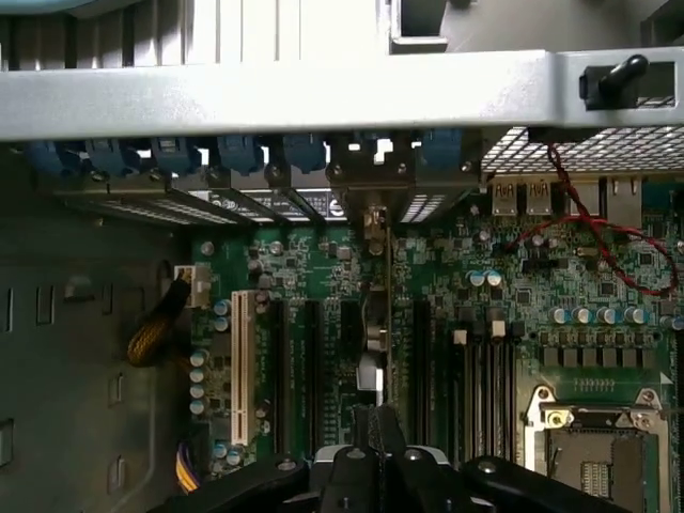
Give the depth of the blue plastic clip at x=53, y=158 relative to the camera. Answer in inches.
5
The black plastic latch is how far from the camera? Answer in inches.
4
